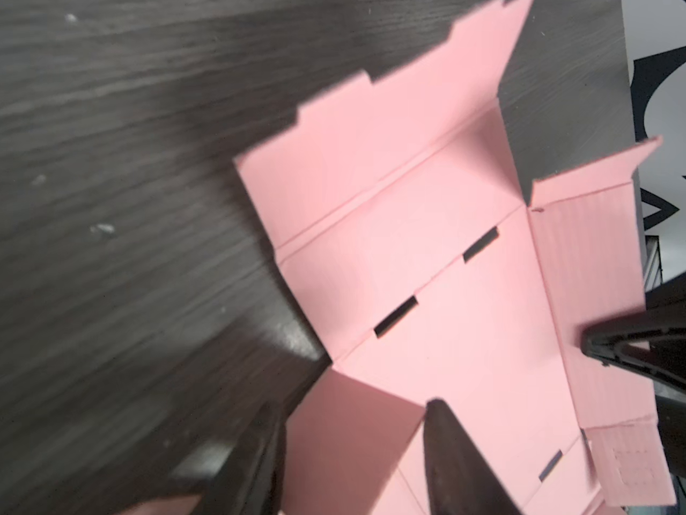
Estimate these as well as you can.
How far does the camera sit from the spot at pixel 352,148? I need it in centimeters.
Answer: 9.8
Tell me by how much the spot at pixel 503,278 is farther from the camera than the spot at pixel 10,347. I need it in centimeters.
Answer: 7.9
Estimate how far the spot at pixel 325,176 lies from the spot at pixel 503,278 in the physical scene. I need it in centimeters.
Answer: 9.7
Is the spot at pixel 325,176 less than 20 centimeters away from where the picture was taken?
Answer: Yep
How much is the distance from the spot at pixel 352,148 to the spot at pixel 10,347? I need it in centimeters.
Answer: 8.6
